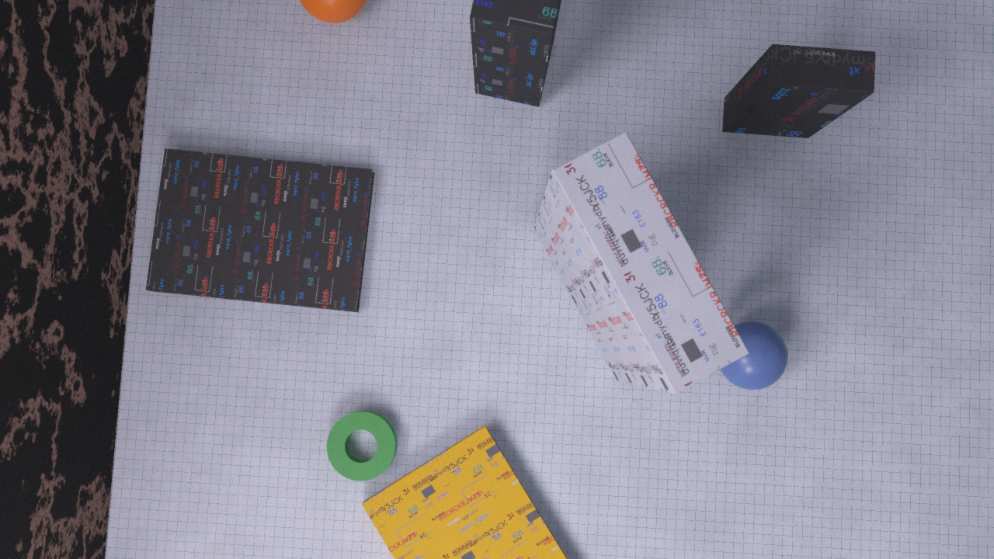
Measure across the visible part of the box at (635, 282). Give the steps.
True size ≈ 17.6 cm
Opposite edges: (568, 160), (692, 384)
Apparent size = √((692 - 568)² + (384 - 160)²) = 256 px
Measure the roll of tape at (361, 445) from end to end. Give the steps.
True size ≈ 6.9 cm
Opposite edges: (336, 470), (387, 420)
Apparent size = √((387 - 336)² + (470 - 420)²) = 71 px
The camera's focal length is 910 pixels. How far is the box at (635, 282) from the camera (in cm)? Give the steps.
Distance = focal length · true size / apparent size = 910 · 17.6 / 256 = 62.6 cm
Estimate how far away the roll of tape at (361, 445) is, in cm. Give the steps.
Distance = focal length · true size / apparent size = 910 · 6.9 / 71 = 88.4 cm
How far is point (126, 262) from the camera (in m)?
1.28
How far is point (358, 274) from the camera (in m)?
0.90
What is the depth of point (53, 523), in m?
1.11
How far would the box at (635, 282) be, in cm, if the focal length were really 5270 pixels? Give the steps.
Distance = focal length · true size / apparent size = 5270 · 17.6 / 256 = 362.3 cm
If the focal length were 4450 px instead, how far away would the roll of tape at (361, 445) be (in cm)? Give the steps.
Distance = focal length · true size / apparent size = 4450 · 6.9 / 71 = 432.5 cm
